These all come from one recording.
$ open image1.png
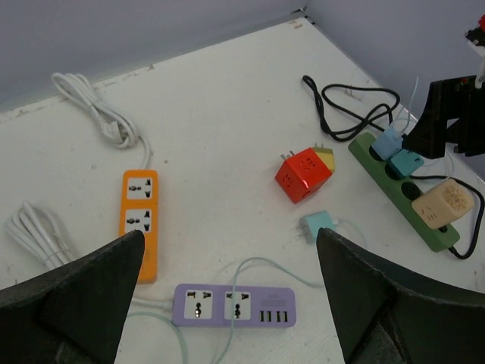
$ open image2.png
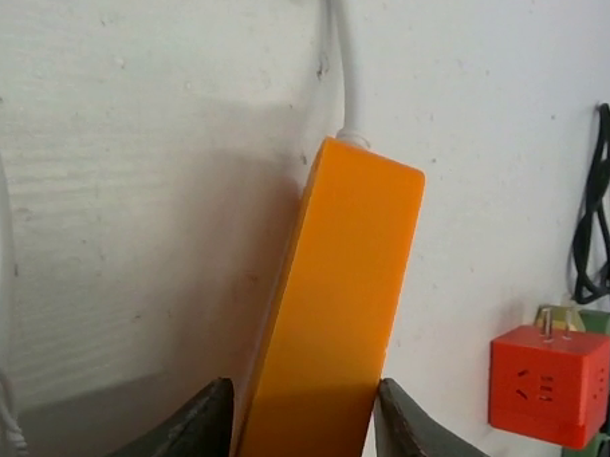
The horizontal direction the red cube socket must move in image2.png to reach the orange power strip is left.
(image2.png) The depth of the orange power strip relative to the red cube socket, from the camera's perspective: closer.
